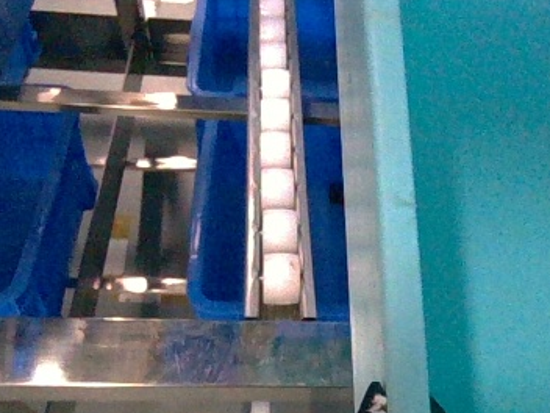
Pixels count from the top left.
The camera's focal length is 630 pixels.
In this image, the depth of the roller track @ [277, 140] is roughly 0.454 m.
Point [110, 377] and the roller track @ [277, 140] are 0.208 m apart.
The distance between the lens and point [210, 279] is 0.658 m.
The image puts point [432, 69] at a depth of 0.174 m.
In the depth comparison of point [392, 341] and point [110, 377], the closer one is point [392, 341].
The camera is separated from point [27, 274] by 0.616 m.
